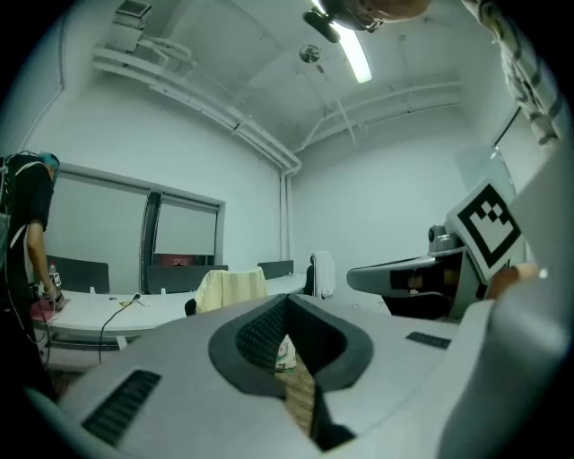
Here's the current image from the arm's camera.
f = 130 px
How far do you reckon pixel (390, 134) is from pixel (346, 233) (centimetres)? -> approx. 194.7 cm
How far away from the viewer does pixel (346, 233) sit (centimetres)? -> approx. 203.3 cm
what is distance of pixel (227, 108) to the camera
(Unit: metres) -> approx. 1.212 m
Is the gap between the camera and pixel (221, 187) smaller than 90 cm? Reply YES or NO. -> NO
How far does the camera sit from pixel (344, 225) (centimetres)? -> approx. 206.1 cm
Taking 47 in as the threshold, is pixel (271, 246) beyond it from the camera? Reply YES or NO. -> YES
